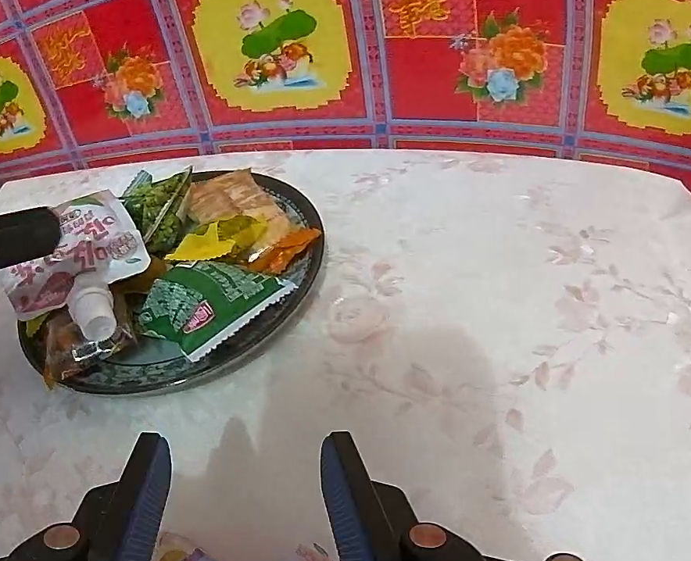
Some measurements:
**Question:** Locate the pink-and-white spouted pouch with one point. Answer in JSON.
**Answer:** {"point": [84, 267]}

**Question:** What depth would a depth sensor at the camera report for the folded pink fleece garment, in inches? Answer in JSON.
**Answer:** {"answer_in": null}

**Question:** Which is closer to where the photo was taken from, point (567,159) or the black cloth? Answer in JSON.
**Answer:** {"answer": null}

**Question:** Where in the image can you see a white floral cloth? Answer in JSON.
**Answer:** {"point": [560, 345]}

